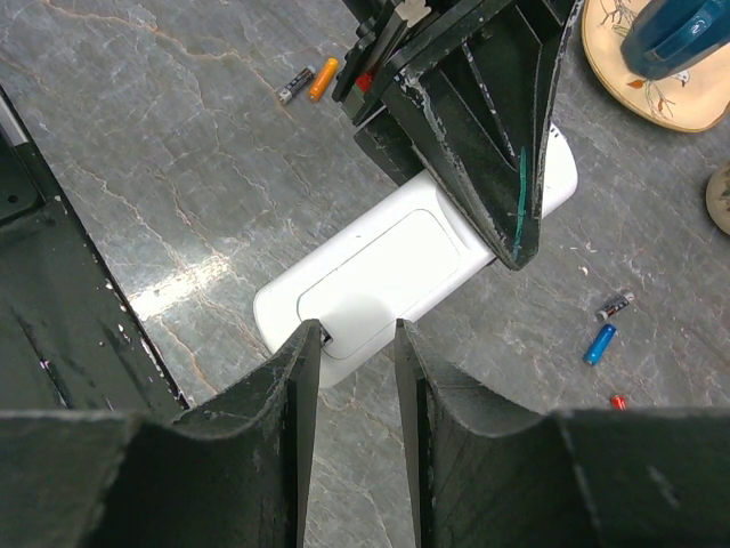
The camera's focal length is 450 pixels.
- axial distance tip to the dark grey battery at 305,77: 296 mm
- the dark grey battery at 305,77 lateral side: Left
